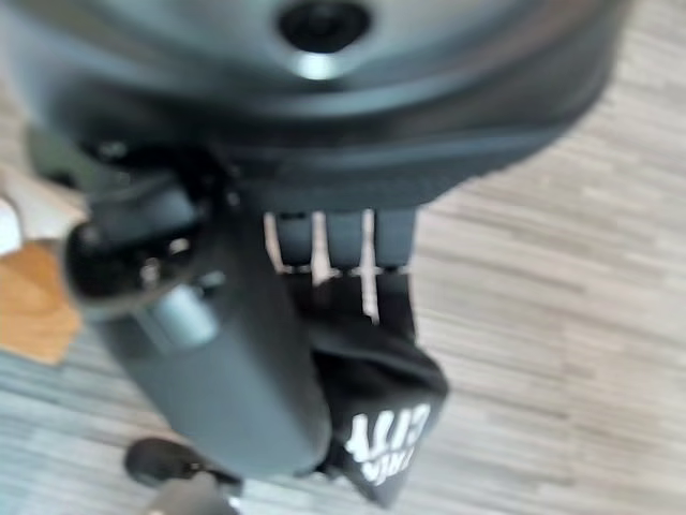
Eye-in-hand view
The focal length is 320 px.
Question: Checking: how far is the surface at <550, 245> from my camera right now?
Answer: 0.734 metres

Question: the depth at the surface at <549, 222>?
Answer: 0.748 metres

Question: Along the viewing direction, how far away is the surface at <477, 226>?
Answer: 0.736 metres

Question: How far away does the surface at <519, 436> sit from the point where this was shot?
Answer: 0.640 metres

